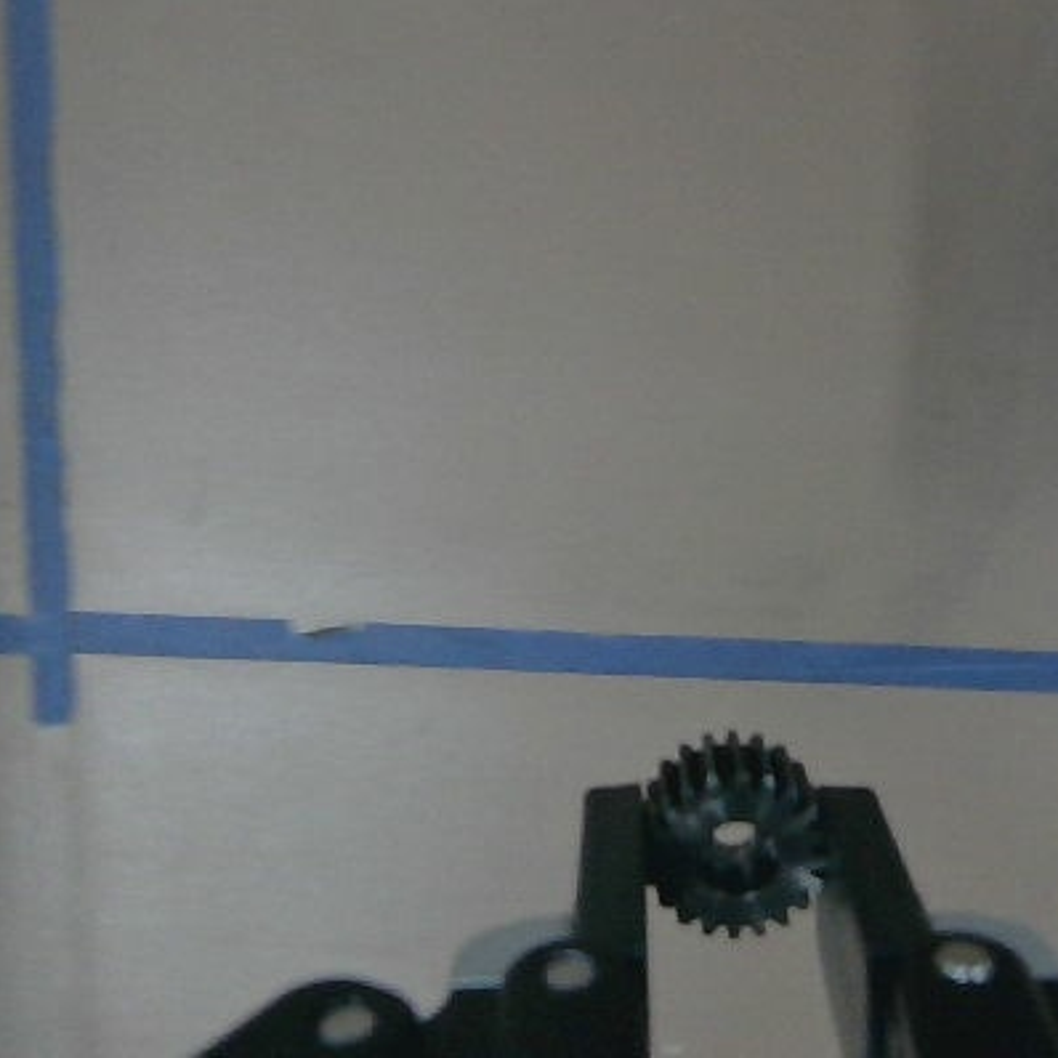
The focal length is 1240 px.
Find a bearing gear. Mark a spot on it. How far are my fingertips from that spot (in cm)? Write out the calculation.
Where the fingertips would meet: at (729, 865), depth: about 16.0 cm
Bearing gear: at (729, 812), depth: about 14.4 cm
Ahead = object depth - fingertip depth = 14.4 - 16.0 = -1.6 cm
Right of the fingertips: about -0.1 cm
Down from the fingertips: about -1.2 cm
Straight-line distance = sqrt(ahead^2 + right^2 + down^2) = sqrt((-1.6)^2 + (-0.1)^2 + (-1.2)^2) = 2.0 cm
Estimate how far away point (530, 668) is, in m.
0.286
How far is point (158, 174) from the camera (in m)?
0.268
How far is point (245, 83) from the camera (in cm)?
26.6
